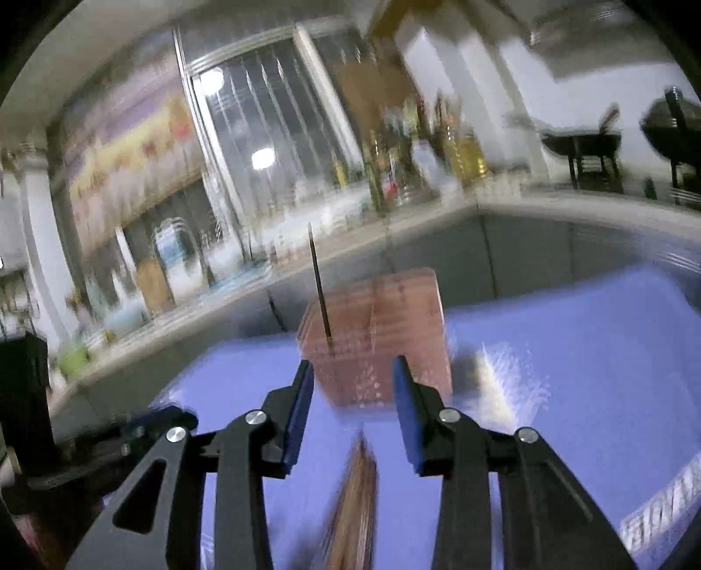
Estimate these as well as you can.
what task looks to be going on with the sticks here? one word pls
Sorting

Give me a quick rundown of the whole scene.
A gripper with two black fingers points over a blue surface, where a pinkish basket sits with a thin dark stick poking up from it and some long brown sticks lie nearby. Behind is a counter crowded with bottles and other items, below a window with bars. The picture is tilted and quite blurry.

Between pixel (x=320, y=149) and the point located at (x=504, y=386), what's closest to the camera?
The point located at (x=504, y=386).

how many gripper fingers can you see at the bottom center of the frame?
Two

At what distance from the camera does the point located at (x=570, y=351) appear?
10.1 in.

